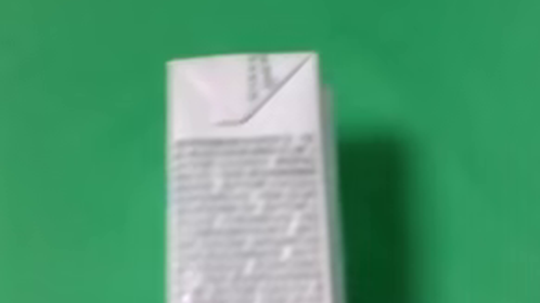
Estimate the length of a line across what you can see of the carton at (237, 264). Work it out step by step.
Physical size ≈ 4.3 cm
Endpoints: (167, 264), (340, 264)
Size in pixels = 340 - 167 = 173 px
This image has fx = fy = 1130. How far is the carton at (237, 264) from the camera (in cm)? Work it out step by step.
Distance = focal length * physical size / size in pixels = 1130 * 4.3 / 173 = 28.1 cm
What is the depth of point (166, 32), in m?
0.38
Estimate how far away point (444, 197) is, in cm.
35.4
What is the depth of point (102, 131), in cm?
36.6
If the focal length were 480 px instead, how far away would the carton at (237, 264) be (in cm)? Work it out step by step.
Distance = focal length * physical size / size in pixels = 480 * 4.3 / 173 = 11.9 cm
